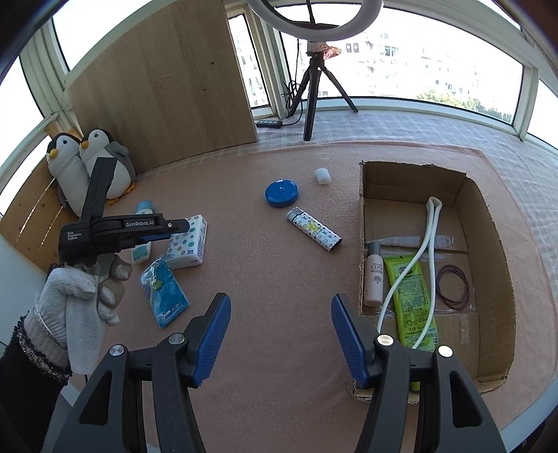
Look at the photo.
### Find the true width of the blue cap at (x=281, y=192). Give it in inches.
Somewhere near 2.0 in.

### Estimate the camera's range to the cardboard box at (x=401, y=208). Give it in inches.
Depth: 10.4 in.

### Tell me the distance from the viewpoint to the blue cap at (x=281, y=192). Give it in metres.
Maybe 0.314 m.

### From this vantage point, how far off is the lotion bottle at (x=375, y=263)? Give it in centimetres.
21.4 cm or so.

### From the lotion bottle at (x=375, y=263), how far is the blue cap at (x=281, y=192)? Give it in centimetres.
My estimate is 17.1 cm.

